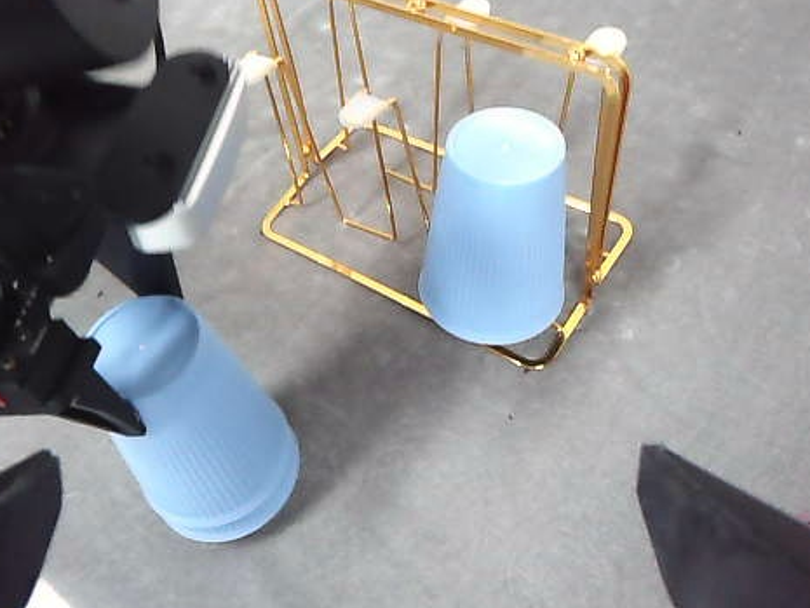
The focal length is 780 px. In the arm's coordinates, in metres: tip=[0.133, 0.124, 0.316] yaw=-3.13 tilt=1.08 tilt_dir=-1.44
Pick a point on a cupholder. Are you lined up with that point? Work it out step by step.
Cupholder: pixel (614, 131)
Spot straight below the gripper: below the image
Offset right in the image ≈ 0.095 m
Offset up in the image ≈ 0.241 m
Image right, in the arm's axes = (cos(yaw), sin(yaw)) = (cos(-3.13), sin(-3.13)) = (-1.000, -0.012)
Image up, in the arm's axes = (-sin(yaw), cos(yaw)) = (0.012, -1.000)
Move = offset right × image right + offset up × image up = 0.095 × (-1.000, -0.012) + 0.241 × (0.012, -1.000) = (-0.092, -0.242) m
Goal = tip + move = (0.133, 0.124) + (-0.092, -0.242) = (0.041, -0.118) m
Distance to move = √((-0.092)² + (-0.242)²) = 0.259 m
Lined up (within 0.02 m)? 0.259 ≥ 0.02, so no
